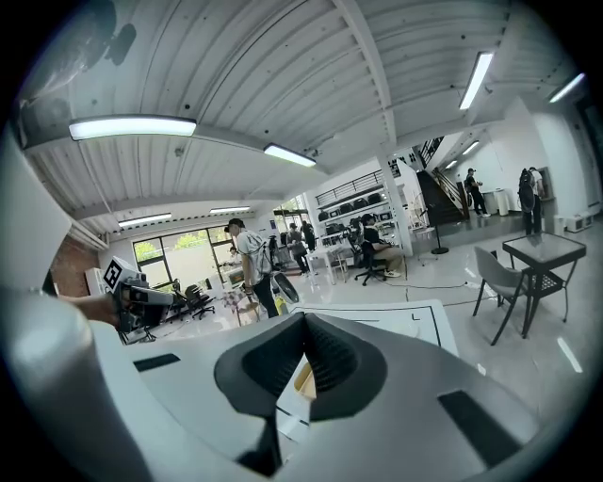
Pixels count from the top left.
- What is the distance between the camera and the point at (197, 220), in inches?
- It's roughly 166.2 in from the lens.
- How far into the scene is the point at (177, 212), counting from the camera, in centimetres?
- Somewhere near 327.2 cm.
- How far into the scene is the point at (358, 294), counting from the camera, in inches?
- I'd say 92.2 in.
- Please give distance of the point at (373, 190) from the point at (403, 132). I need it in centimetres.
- My estimate is 172.4 cm.
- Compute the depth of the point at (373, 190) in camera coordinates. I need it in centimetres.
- It's about 324.2 cm away.
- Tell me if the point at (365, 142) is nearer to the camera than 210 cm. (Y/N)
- N
